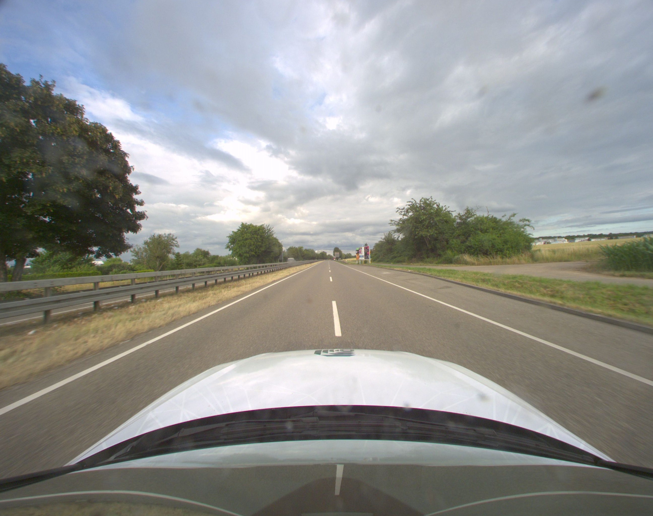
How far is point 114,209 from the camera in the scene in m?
18.2

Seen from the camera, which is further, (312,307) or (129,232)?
(129,232)

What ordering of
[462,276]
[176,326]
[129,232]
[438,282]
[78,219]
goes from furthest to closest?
[129,232]
[78,219]
[462,276]
[438,282]
[176,326]

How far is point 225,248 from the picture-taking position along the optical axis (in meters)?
60.4

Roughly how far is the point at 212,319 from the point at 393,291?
7.34m

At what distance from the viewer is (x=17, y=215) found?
14.3 m

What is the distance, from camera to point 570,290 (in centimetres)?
850

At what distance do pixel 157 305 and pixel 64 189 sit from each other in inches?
482

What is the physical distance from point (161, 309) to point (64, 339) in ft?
8.92

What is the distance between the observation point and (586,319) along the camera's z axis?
5.35 metres

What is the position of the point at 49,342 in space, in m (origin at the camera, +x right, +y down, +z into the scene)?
(-4.93, 1.49, 4.28)

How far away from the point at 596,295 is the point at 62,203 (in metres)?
25.3

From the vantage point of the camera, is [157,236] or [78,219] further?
[157,236]

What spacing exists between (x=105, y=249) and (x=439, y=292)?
2442 centimetres

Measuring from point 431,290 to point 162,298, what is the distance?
436 inches

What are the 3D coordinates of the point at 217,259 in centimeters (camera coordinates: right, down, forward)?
(-2836, 80, 6107)

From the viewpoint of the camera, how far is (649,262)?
35.0ft

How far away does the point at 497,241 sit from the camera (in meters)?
23.7

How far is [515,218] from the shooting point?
2800 cm

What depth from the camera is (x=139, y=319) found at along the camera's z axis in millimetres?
6003

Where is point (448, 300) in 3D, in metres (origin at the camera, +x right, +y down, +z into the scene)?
(3.97, 1.46, 8.25)

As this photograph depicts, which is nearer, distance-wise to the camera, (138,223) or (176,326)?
(176,326)

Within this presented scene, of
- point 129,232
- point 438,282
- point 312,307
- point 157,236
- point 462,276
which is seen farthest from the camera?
point 157,236
